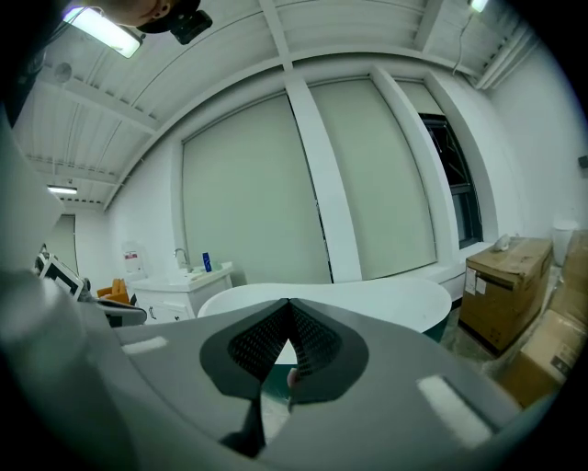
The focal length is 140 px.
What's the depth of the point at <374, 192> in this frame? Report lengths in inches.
38.3

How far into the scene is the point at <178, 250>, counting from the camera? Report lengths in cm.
131.3

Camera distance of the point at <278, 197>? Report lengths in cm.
117.0

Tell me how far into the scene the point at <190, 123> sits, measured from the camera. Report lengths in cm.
125.2

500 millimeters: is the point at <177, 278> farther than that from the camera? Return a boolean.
True

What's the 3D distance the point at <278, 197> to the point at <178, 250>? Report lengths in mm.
1293

